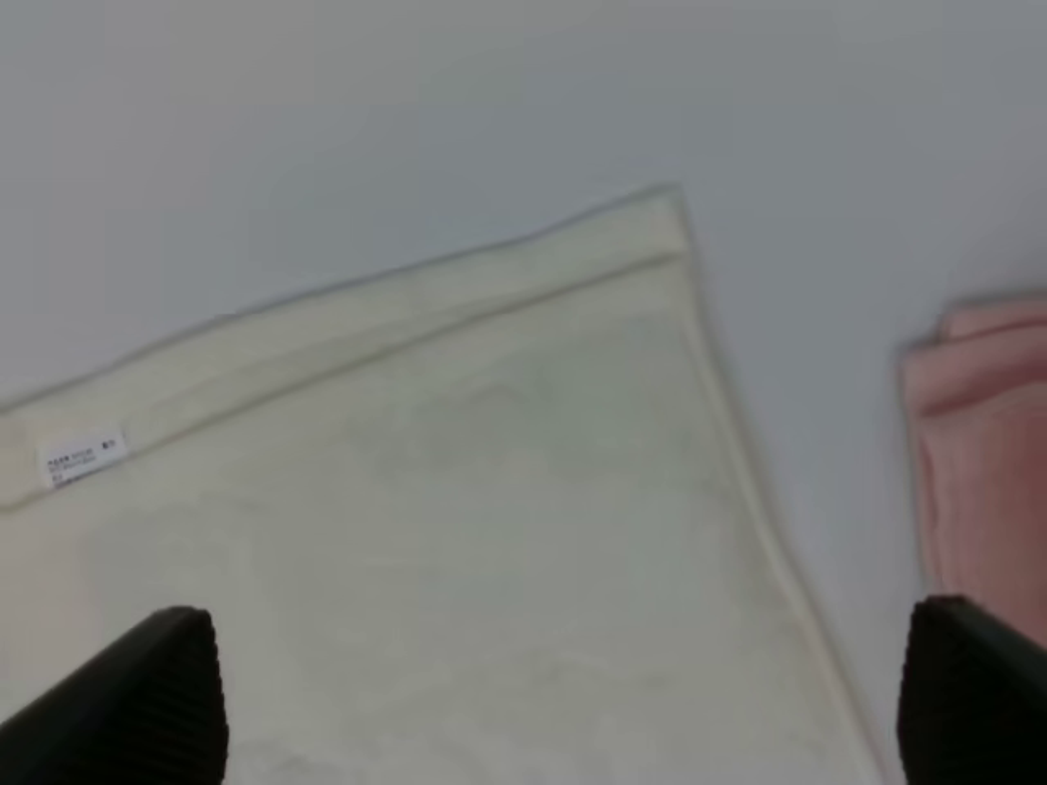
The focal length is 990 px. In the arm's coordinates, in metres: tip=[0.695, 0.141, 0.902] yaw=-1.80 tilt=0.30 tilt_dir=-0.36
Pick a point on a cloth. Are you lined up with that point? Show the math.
Cloth: at (452, 494)
Where the gripper would land: (518, 437)
Error right in the picture ~ -0.021 m
Error up in the picture ~ -0.017 m
Picture right, in the arm's axes = (cos(yaw), sin(yaw)) = (cos(-1.80), sin(-1.80)) = (-0.227, -0.974)
Picture up, in the arm's axes = (-sin(yaw), cos(yaw)) = (0.974, -0.227)
Move = error right * picture right + error up * picture up = -0.021 * (-0.227, -0.974) + (-0.017) * (0.974, -0.227) = (-0.012, 0.024) m
New position = tip + move = (0.695, 0.141) + (-0.012, 0.024) = (0.683, 0.165) m
Length of the move = sqrt((-0.012)**2 + 0.024**2) = 0.027 m
Lined up (within 0.02 m)? 0.027 >= 0.02, so no
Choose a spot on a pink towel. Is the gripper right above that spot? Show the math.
Pink towel: at (975, 388)
Where the gripper would land: (518, 437)
Error right in the picture ~ 0.129 m
Error up in the picture ~ 0.015 m
Picture right, in the arm's axes = (cos(yaw), sin(yaw)) = (cos(-1.80), sin(-1.80)) = (-0.227, -0.974)
Picture up, in the arm's axes = (-sin(yaw), cos(yaw)) = (0.974, -0.227)
Move = error right * picture right + error up * picture up = 0.129 * (-0.227, -0.974) + 0.015 * (0.974, -0.227) = (-0.015, -0.129) m
New position = tip + move = (0.695, 0.141) + (-0.015, -0.129) = (0.680, 0.012) m
Length of the move = sqrt((-0.015)**2 + (-0.129)**2) = 0.130 m
Lined up (within 0.02 m)? 0.130 >= 0.02, so no
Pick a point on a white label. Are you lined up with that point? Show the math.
White label: at (71, 458)
Where the gripper would land: (518, 437)
Error right in the picture ~ -0.134 m
Error up in the picture ~ -0.005 m
Picture right, in the arm's axes = (cos(yaw), sin(yaw)) = (cos(-1.80), sin(-1.80)) = (-0.227, -0.974)
Picture up, in the arm's axes = (-sin(yaw), cos(yaw)) = (0.974, -0.227)
Move = error right * picture right + error up * picture up = -0.134 * (-0.227, -0.974) + (-0.005) * (0.974, -0.227) = (0.026, 0.132) m
New position = tip + move = (0.695, 0.141) + (0.026, 0.132) = (0.721, 0.273) m
Length of the move = sqrt(0.026**2 + 0.132**2) = 0.135 m
Lined up (within 0.02 m)? 0.135 >= 0.02, so no
